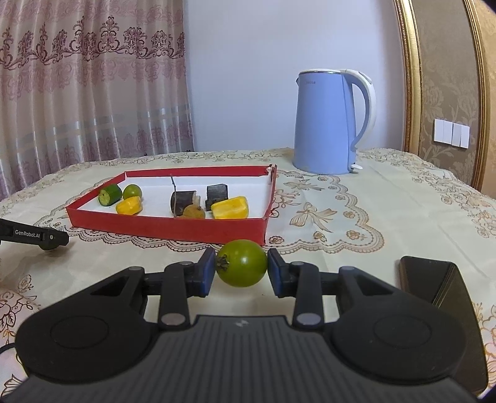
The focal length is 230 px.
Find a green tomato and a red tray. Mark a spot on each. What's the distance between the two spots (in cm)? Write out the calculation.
Green tomato: pixel (242, 263), depth: about 12.4 cm
Red tray: pixel (167, 228), depth: about 25.8 cm
Offset in the image plane: about 8.5 cm
Depth offset = 25.8 - 12.4 = 13.4 cm
Distance = sqrt(offset in the image plane^2 + depth offset^2) = sqrt(8.5^2 + 13.4^2) = 15.9 cm
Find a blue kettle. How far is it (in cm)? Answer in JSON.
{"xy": [325, 124], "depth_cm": 44.3}
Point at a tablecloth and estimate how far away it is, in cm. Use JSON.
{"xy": [356, 211], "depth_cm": 30.8}
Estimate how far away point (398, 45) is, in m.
0.645
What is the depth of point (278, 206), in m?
0.338
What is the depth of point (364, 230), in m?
0.262
